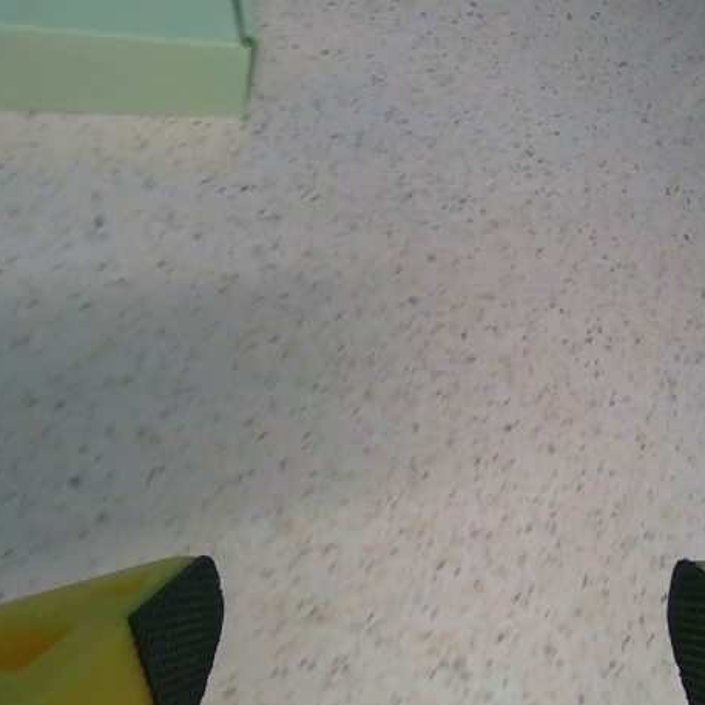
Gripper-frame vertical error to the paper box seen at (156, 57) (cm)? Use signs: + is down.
-7.6

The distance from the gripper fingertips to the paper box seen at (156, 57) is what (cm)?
24.6

